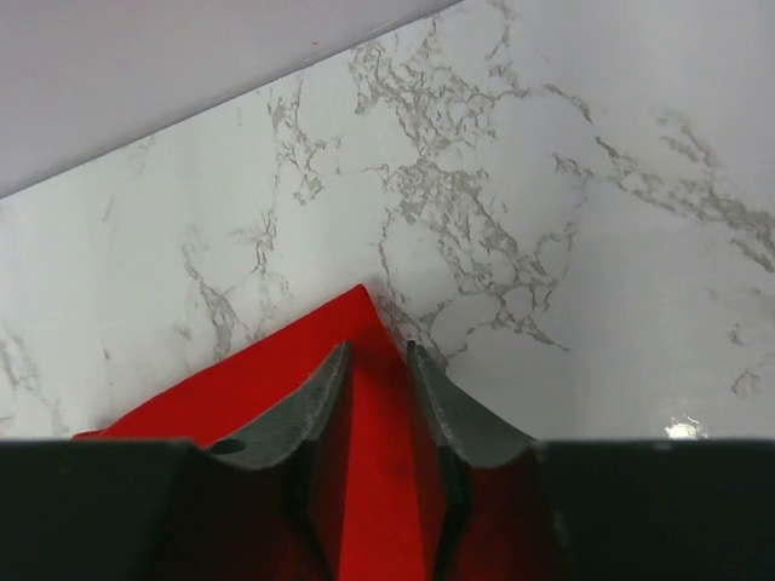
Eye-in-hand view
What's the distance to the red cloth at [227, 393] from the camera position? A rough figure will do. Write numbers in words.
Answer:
one hundred eighty-two millimetres
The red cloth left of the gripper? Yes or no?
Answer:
yes
